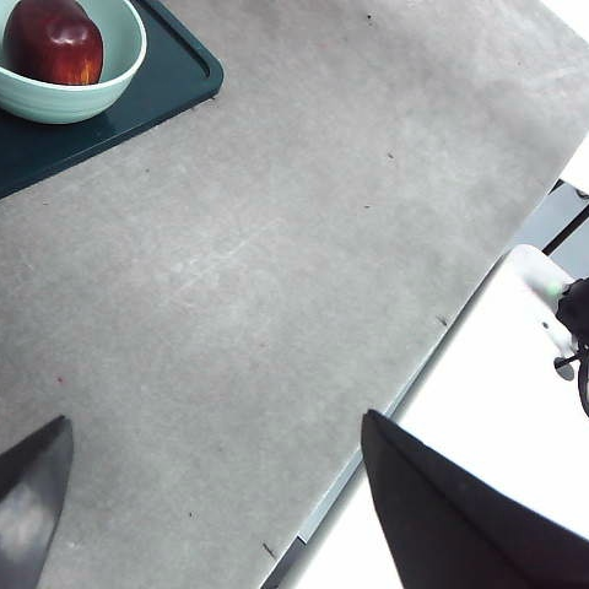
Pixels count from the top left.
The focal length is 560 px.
### Find the left/right offset of the red apple relative to the tips of the gripper. Measure in inches. No need to be exact.
4 inches to the left

### In the gripper's own frame, where vertically is the red apple compared with the gripper's line of pointing in inches? No need to be exact.
4 inches up

### Moving forward 5 inches along where it's aimed, does the hand stay short of the red apple?
Yes

